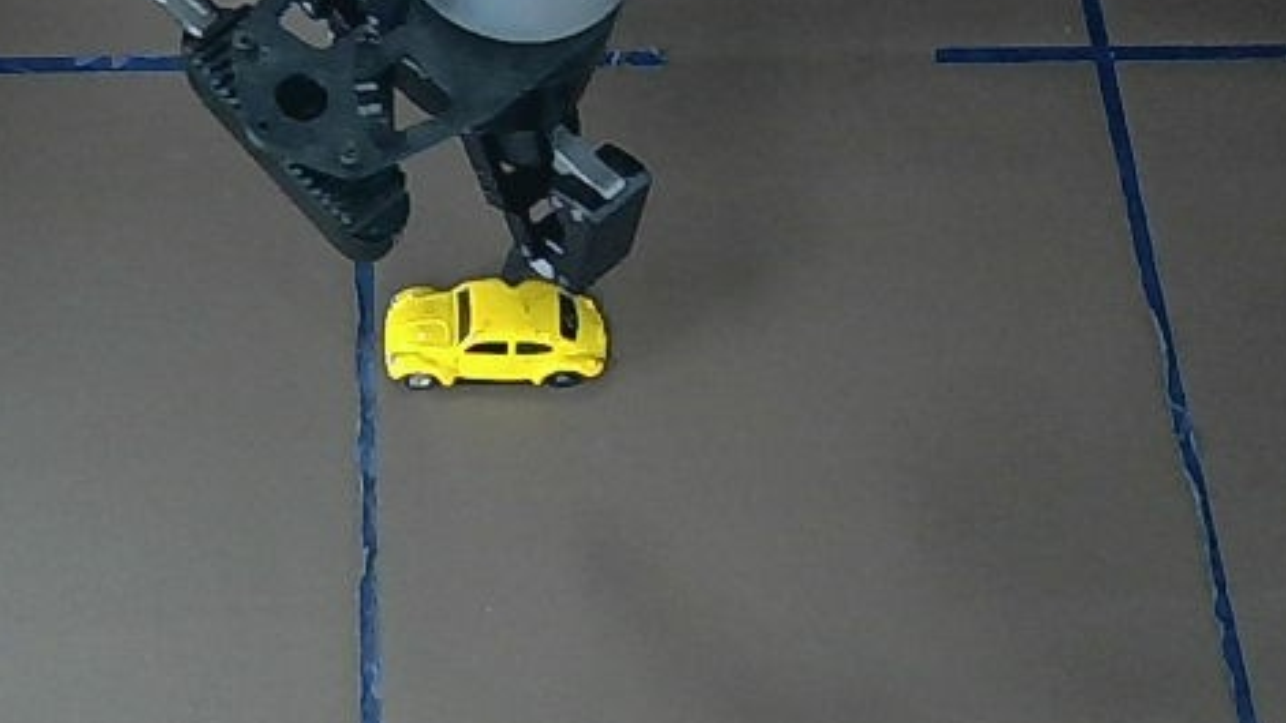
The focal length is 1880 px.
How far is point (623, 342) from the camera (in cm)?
92.8
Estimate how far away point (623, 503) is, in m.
0.893
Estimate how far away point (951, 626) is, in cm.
87.8
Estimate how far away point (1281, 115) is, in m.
1.010
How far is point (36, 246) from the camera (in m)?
0.939
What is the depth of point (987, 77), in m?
1.008
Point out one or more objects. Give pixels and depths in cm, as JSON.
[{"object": "yellow beetle toy car", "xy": [465, 331], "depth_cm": 89.7}]
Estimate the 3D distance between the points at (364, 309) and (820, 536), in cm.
24.8
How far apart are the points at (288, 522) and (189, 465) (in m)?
0.056
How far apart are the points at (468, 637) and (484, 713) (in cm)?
3.8
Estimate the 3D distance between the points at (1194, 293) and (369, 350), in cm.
42.1
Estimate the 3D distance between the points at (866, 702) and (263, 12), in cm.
45.0
